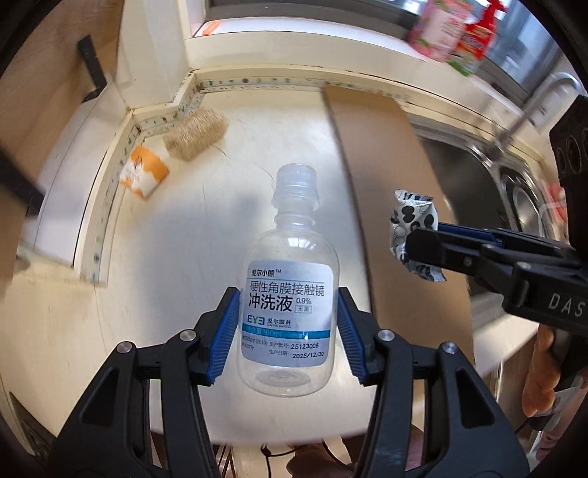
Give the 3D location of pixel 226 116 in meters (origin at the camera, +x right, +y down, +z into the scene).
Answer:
(-0.102, -0.185, 0.323)

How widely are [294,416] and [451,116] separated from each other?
681 mm

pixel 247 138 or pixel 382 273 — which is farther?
pixel 247 138

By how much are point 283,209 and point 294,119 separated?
0.851 feet

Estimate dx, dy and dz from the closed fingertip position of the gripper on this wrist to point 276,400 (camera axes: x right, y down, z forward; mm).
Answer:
(-13, 145, 60)

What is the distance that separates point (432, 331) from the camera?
0.22 meters

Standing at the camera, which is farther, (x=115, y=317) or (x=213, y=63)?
(x=213, y=63)

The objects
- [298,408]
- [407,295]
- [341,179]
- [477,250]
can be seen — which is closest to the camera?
[477,250]

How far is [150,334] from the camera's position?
0.661ft

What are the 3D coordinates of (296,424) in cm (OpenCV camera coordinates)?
(0.8, 21.2, 18.1)

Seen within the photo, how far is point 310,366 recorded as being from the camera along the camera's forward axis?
3.67 inches

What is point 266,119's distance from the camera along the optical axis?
12.78 inches

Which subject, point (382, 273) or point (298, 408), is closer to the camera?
point (298, 408)

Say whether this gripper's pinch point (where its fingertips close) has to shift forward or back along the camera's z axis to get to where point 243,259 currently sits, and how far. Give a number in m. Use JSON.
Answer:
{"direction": "forward", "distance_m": 0.113}

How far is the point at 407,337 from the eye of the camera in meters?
0.22

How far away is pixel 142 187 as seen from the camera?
0.756ft

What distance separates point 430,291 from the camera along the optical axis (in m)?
0.24

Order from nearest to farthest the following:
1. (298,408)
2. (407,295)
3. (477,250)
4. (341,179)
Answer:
(477,250)
(298,408)
(407,295)
(341,179)

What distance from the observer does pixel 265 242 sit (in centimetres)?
11.5

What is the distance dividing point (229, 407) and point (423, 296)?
0.26 meters

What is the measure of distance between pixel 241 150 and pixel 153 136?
0.16 metres

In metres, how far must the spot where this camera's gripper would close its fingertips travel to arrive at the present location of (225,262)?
0.13

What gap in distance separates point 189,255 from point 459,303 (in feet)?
1.17

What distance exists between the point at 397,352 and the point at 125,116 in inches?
17.33

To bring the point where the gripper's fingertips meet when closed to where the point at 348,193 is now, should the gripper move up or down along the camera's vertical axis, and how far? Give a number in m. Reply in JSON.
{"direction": "up", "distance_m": 0.083}

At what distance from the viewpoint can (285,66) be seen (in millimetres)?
338

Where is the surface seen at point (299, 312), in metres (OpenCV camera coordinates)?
(0.005, 0.037, 0.098)
